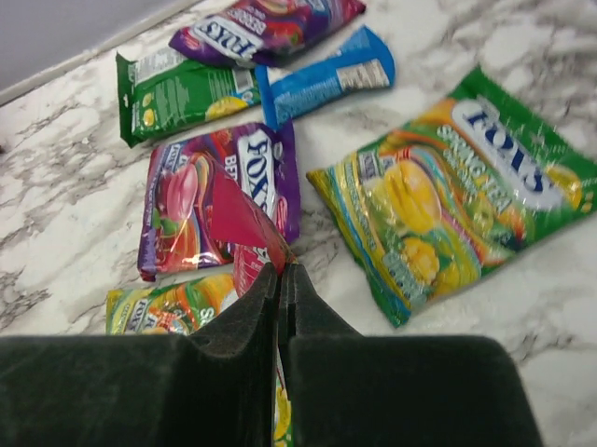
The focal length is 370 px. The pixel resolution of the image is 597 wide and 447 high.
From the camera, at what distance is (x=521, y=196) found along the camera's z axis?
23.5cm

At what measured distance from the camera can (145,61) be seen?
41.3cm

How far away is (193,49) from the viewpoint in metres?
0.374

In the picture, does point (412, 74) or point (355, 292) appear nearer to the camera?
point (355, 292)

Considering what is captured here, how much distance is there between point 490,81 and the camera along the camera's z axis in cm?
26.7

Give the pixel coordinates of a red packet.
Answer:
[242, 220]

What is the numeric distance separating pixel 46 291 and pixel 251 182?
0.246 m

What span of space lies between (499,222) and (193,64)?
32.7 centimetres

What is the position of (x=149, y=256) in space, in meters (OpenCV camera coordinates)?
(-0.127, 0.027, 0.309)

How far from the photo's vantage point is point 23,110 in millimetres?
502

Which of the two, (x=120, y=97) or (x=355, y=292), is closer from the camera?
(x=355, y=292)

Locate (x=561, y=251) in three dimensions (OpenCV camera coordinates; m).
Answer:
(0.171, 0.017, 0.238)

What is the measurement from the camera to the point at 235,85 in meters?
0.370

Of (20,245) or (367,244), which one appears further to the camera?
(20,245)

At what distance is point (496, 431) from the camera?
0.029 metres

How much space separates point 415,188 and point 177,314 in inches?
7.62

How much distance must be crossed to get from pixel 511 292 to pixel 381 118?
6.81 inches

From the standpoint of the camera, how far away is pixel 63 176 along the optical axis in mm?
420
